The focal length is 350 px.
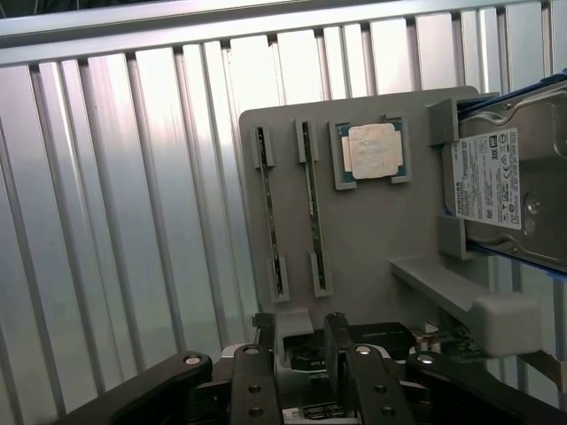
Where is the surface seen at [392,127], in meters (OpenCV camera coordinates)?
(0.090, -0.073, 0.283)

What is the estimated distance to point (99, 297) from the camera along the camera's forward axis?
309 millimetres

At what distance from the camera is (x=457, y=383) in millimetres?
87

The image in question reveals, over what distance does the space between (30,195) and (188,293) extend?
0.16 m

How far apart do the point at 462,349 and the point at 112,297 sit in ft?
0.95

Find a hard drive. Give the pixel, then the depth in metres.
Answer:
(509, 185), 0.216 metres

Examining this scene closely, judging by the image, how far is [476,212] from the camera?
25.5 centimetres

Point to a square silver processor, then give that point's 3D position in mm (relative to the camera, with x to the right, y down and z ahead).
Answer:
(374, 150), at (75, -55, 284)

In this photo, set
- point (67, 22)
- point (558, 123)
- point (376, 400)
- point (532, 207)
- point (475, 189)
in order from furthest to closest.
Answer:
point (67, 22) > point (475, 189) > point (532, 207) > point (558, 123) > point (376, 400)

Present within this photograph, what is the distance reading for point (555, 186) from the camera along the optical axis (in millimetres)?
183

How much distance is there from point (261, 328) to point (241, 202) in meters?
0.18

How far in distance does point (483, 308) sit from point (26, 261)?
0.35 m

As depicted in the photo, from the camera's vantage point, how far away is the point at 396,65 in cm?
29.9

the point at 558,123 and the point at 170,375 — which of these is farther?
the point at 558,123

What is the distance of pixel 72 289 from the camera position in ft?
1.01

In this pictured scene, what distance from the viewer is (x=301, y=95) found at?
0.980ft

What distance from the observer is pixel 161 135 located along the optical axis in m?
0.30

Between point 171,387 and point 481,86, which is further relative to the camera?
point 481,86

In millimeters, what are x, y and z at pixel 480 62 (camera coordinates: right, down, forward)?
(174, -136, 302)
